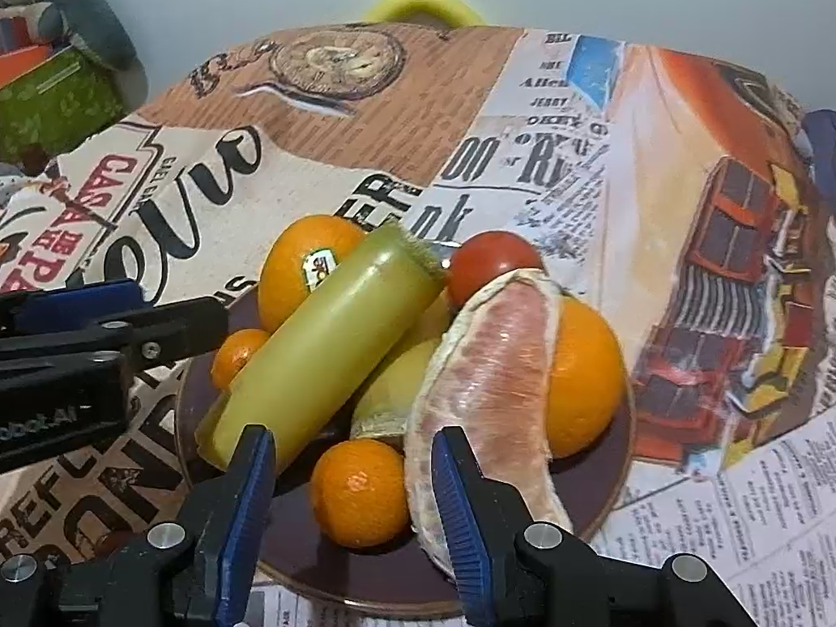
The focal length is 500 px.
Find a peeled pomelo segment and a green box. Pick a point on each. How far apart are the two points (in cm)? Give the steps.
Peeled pomelo segment: at (486, 392), depth ≈ 14.4 cm
Green box: at (48, 107), depth ≈ 115.5 cm
Difference across the image ≈ 110.0 cm
Depth difference = 115.5 − 14.4 = 101.1 cm
Straight-line distance = √(difference across the image² + depth difference²) = √(110.0² + 101.1²) = 149.4 cm
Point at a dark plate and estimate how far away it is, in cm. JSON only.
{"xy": [607, 479], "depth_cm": 16.0}
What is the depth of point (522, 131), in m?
0.340
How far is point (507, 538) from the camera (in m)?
0.074
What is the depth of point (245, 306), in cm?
24.3
